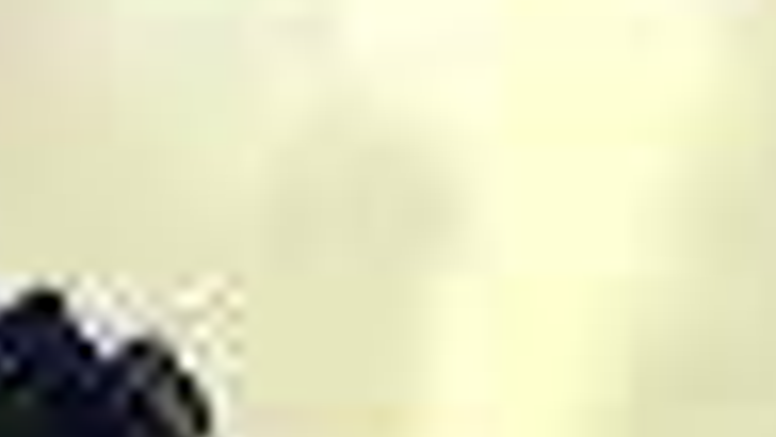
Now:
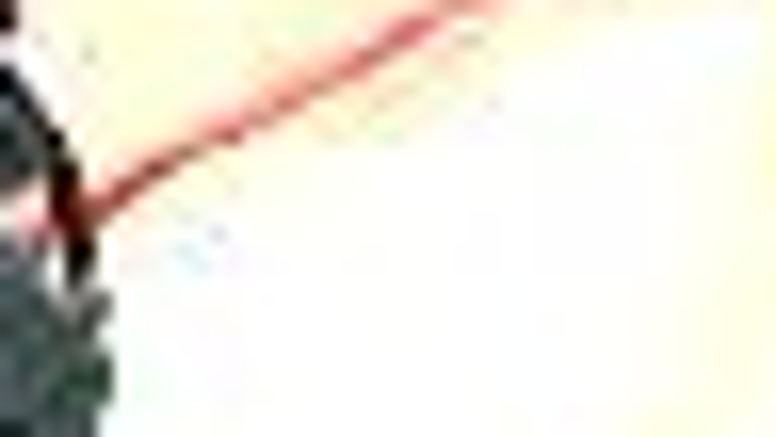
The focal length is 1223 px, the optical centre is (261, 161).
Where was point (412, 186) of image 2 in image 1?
out of view
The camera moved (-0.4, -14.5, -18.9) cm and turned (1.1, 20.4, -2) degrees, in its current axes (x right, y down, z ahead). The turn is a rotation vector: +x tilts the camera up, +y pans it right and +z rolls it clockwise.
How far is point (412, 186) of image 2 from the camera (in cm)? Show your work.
In image 1: out of view, so can't triangulate
Depth by eye ≈ 24.6 cm
